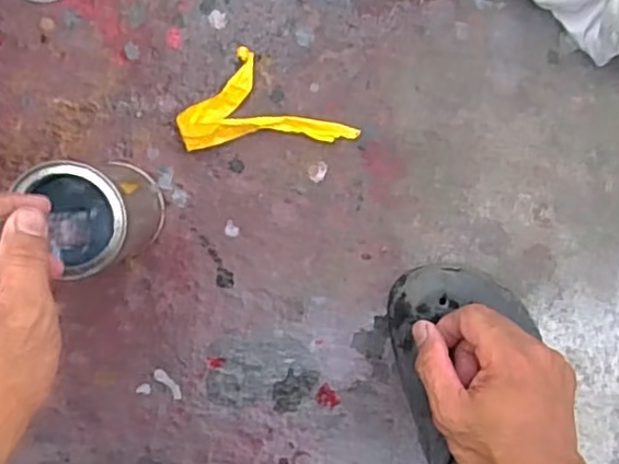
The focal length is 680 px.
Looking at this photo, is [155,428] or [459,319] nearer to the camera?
[459,319]

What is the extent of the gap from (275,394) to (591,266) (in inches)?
10.85

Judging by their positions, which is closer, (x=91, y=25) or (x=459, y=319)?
(x=459, y=319)

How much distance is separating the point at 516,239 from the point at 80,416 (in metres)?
0.37

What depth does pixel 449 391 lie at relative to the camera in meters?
0.44

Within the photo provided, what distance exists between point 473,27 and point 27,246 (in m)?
0.36

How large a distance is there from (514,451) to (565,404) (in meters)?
0.05

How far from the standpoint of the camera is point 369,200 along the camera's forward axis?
21.19 inches

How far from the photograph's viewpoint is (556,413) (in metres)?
0.42

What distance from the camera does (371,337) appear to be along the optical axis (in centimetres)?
54.4

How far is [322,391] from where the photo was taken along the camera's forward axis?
1.800 feet

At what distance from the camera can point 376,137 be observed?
0.53 meters

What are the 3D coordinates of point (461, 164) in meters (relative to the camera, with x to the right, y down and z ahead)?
(0.124, -0.055, 0.534)

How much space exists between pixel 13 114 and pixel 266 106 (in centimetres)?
19.1

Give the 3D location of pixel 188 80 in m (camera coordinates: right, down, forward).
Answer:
(-0.092, -0.119, 0.539)

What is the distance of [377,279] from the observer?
54.2 cm

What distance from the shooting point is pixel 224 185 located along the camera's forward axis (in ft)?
1.78

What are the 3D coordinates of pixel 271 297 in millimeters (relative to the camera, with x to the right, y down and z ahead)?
(-28, 51, 548)

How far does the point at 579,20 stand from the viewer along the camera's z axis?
1.675 ft

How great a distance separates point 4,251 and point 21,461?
252 millimetres
